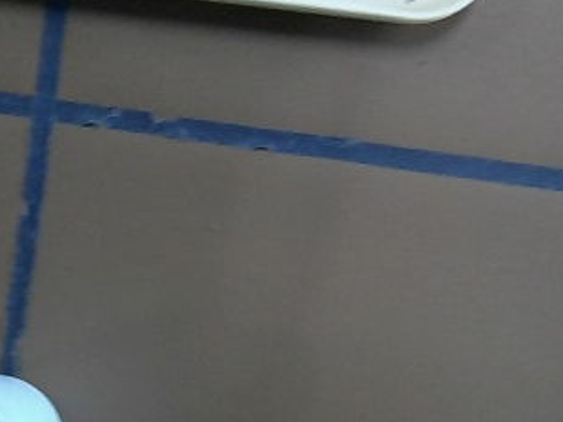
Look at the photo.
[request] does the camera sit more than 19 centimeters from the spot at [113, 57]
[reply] Yes
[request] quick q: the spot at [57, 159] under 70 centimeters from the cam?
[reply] Yes
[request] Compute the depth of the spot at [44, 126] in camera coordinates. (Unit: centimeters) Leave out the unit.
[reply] 37.2
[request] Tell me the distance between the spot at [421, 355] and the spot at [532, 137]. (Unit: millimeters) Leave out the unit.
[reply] 105
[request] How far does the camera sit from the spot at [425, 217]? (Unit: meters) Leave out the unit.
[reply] 0.362
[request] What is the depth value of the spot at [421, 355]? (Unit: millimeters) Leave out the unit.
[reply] 357
